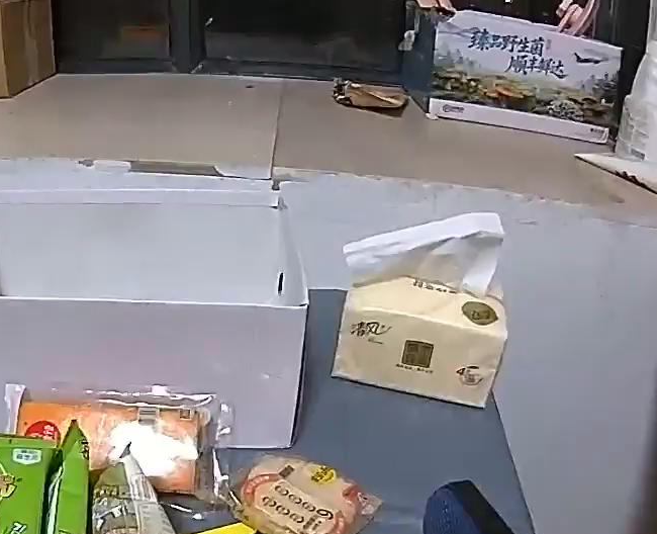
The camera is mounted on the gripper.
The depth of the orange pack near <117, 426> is 373mm.
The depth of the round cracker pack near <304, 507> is 353mm.
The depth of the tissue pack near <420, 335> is 483mm.
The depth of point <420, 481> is 422mm.
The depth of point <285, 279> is 517mm.
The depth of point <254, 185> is 605mm.
